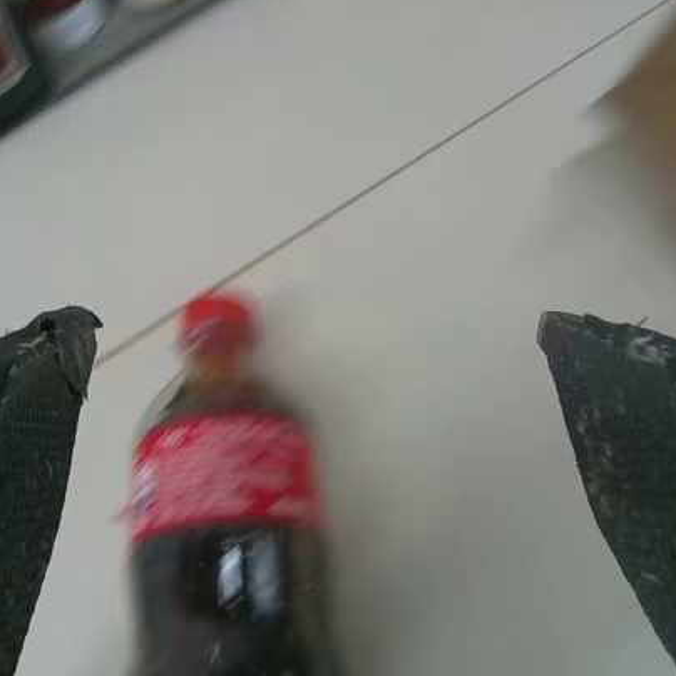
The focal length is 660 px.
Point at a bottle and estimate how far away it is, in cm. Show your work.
Position in the image: (223, 516)
Edges: (131, 492), (317, 482)
Size in pixels = sqrt((317 - 131)^2 + (492 - 482)^2) = 186 px
True size: about 5.5 cm
Distance from the camera = focal length * true size / size in pixels = 660 * 5.5 / 186 = 19.5 cm
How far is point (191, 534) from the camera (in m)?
0.177
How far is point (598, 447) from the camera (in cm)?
8.5
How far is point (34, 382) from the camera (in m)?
0.080
